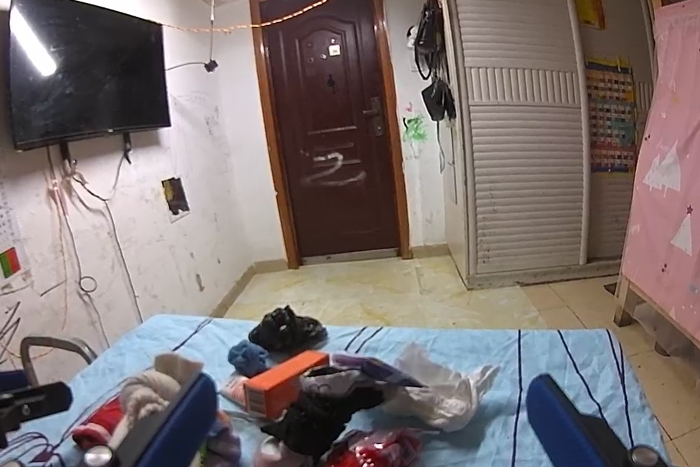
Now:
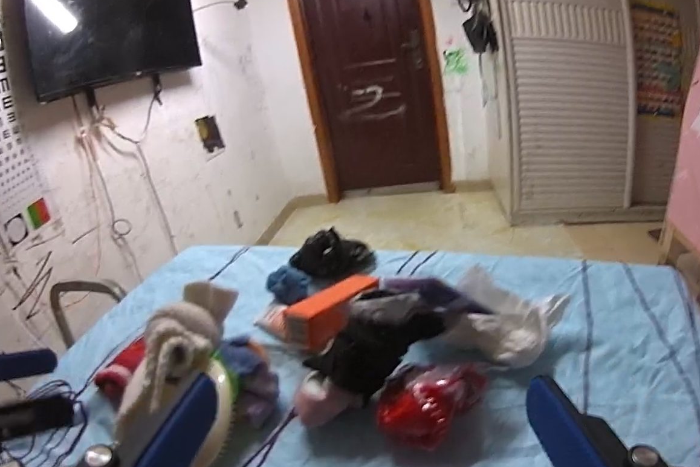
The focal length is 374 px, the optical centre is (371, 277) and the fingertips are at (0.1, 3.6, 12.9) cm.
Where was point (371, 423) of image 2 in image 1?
out of view
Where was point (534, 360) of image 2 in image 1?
[465, 425]
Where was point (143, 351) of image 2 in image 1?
[120, 414]
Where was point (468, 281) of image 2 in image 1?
[405, 357]
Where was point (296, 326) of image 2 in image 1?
[254, 396]
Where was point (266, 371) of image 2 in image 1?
[229, 435]
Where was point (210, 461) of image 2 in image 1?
out of view
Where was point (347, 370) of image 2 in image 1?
[299, 435]
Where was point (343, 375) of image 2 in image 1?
[295, 440]
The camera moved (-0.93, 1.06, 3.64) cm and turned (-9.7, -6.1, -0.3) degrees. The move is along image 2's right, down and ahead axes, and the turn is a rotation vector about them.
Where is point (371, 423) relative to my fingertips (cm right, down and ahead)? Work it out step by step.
In image 1: out of view, so can't triangulate
Estimated depth ≈ 20.4 cm
Right of the camera ≈ 0.0 cm
Down from the camera ≈ 8.4 cm
From the fingertips = (right, down, depth) - fingertips = (0.0, 8.4, 20.4) - (0.1, 3.6, 12.9) = (-0.1, 4.8, 7.5) cm
Between the fingers? no
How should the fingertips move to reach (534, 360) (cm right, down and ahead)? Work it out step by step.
In image 1: (465, 425)
Lens distortion: too large to triangulate
Estimated depth ≈ 21.0 cm
Right of the camera ≈ 10.1 cm
Down from the camera ≈ 5.2 cm
From the fingertips = (right, down, depth) - fingertips = (10.1, 5.2, 21.0) - (0.1, 3.6, 12.9) = (10.0, 1.6, 8.1) cm
Between the fingers? no
